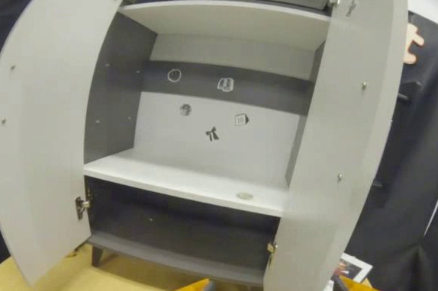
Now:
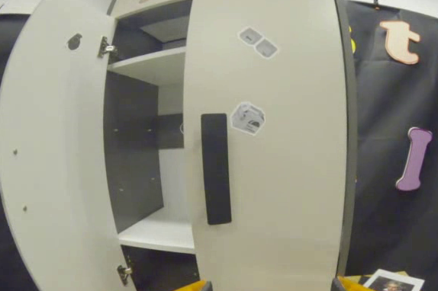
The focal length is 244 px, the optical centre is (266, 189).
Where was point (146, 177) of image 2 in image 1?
[124, 115]
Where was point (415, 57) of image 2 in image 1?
[413, 58]
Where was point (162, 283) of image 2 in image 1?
[119, 224]
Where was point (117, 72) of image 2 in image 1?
[125, 14]
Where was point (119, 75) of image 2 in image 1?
[126, 17]
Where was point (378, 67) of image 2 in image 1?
hidden
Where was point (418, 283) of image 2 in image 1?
[366, 267]
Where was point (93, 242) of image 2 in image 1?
[58, 169]
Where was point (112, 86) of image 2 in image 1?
[116, 26]
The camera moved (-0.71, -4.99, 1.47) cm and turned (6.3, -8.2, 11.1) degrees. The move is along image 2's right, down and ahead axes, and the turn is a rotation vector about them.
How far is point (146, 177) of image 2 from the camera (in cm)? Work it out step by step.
In image 1: (124, 115)
Lens distortion: too large to triangulate
Estimated depth ≈ 61.7 cm
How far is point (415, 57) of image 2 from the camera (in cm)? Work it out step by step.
In image 1: (413, 58)
Lens distortion: too large to triangulate
Estimated depth ≈ 72.5 cm
